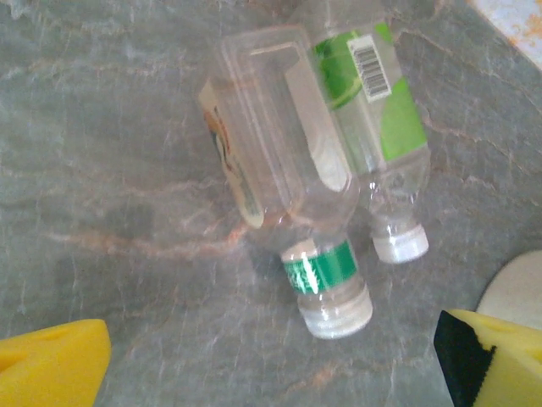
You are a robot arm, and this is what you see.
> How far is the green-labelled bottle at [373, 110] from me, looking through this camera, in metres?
Along the camera's viewing axis, the green-labelled bottle at [373, 110] is 0.179 m out.
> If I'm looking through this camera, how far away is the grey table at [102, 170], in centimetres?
The range from the camera to the grey table at [102, 170] is 17.7 cm.
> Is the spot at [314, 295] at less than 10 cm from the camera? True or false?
False
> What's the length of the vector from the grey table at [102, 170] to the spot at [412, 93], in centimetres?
The Euclidean distance from the grey table at [102, 170] to the spot at [412, 93] measures 23.8 cm.
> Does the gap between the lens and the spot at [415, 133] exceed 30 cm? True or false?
False
